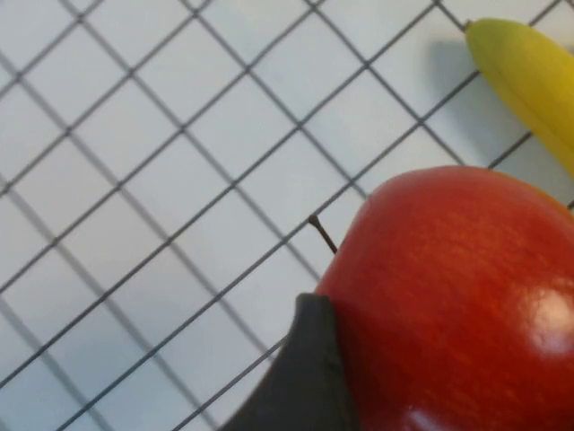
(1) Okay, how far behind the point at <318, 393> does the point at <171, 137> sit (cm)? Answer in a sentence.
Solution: The range offset of the point at <171, 137> beyond the point at <318, 393> is 22.0 centimeters.
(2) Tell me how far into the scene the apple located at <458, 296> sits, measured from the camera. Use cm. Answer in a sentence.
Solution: The depth of the apple located at <458, 296> is 8.1 centimeters.
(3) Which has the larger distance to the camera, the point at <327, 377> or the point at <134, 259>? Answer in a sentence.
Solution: Of the point at <327, 377> and the point at <134, 259>, the camera is farther from the point at <134, 259>.
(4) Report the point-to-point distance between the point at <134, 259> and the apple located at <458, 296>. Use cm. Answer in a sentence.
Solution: The estimated distance from the apple located at <458, 296> to the point at <134, 259> is 24.1 centimeters.
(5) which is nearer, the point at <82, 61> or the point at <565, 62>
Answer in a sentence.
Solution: Between the point at <565, 62> and the point at <82, 61>, the nearer to the camera turns out to be the point at <565, 62>.
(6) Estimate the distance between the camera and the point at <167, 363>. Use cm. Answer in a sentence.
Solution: The point at <167, 363> appears at a camera distance of 29.4 centimeters.
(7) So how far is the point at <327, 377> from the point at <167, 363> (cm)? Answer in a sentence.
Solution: The point at <327, 377> and the point at <167, 363> sit about 23.3 centimeters from each other.
